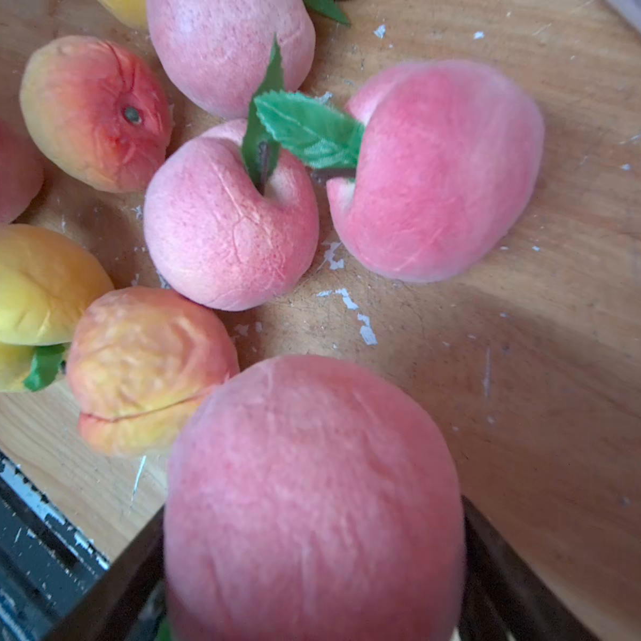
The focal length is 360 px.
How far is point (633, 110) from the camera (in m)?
0.155
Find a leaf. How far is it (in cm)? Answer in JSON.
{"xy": [318, 132], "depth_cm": 12.6}
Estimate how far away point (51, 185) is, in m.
0.255
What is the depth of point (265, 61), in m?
0.160
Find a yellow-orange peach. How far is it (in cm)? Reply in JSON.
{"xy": [154, 354], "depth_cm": 14.0}
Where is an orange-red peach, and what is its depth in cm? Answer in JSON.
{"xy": [93, 101], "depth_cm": 17.0}
